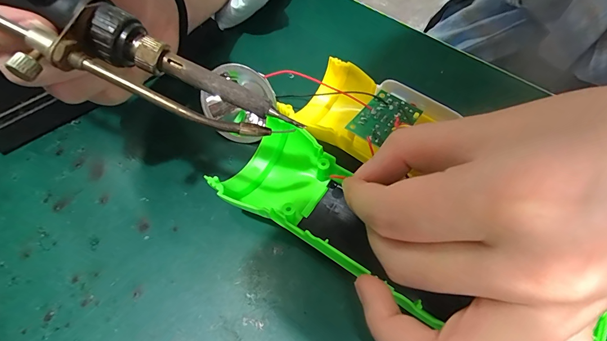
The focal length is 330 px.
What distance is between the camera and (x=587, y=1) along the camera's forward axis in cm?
19.8

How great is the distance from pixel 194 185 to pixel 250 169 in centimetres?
3.2

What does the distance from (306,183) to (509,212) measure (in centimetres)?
10.1

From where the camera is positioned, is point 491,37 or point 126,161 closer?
point 126,161

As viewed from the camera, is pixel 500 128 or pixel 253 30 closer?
pixel 500 128

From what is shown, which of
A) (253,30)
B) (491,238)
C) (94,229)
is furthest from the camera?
(253,30)

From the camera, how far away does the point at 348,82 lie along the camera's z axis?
196mm

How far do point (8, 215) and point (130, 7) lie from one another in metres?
0.13

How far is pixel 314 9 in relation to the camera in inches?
11.10

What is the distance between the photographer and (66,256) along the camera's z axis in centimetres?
16.3

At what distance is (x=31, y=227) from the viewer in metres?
0.17

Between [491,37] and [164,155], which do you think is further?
[491,37]

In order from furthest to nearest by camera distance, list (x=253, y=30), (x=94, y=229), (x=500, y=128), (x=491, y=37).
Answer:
(x=491, y=37) → (x=253, y=30) → (x=94, y=229) → (x=500, y=128)

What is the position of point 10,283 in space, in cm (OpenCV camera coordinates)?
(-13.9, 5.4, 15.7)

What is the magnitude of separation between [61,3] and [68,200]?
0.11 m

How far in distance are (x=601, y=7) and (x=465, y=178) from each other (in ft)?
0.61

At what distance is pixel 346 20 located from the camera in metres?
0.28

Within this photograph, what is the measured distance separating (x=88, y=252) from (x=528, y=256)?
182 millimetres

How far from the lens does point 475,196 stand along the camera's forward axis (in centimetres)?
8.5

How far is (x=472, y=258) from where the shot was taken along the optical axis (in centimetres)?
9.1

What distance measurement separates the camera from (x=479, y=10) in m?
0.37

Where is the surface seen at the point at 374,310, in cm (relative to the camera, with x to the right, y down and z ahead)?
(2.4, 4.8, 11.3)

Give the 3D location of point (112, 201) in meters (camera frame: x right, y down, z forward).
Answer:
(-0.104, 0.017, 0.179)
